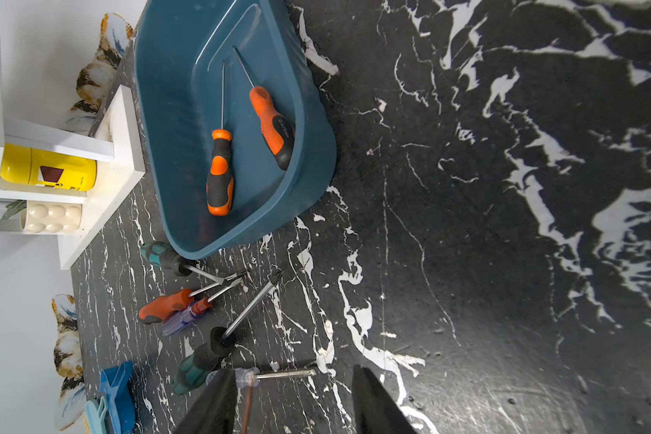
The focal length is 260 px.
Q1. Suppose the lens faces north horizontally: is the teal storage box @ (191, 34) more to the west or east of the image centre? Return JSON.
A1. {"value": "west"}

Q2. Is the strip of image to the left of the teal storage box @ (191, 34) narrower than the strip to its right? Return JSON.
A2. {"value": "yes"}

